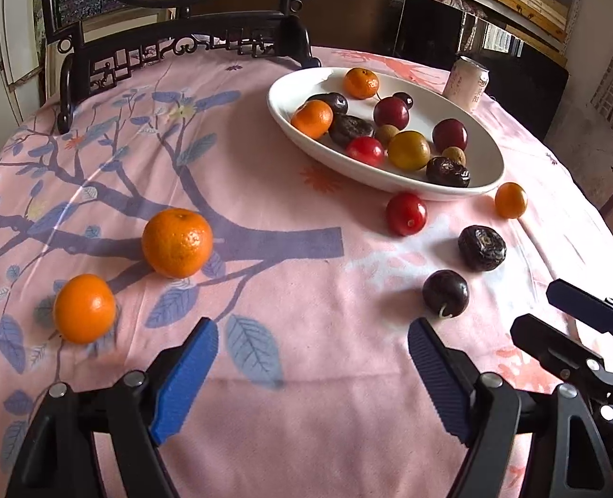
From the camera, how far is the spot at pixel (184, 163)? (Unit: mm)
Close to 225 mm.
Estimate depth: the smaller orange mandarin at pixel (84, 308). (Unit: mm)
Roughly 116 mm from the viewpoint.
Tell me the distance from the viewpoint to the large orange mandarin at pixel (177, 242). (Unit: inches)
Approximately 5.5 in.
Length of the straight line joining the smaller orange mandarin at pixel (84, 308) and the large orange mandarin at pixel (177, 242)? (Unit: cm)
Best guess: 6.3 cm.
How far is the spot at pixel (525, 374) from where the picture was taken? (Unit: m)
That's 0.147 m.
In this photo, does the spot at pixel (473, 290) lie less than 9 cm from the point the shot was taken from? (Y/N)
N.
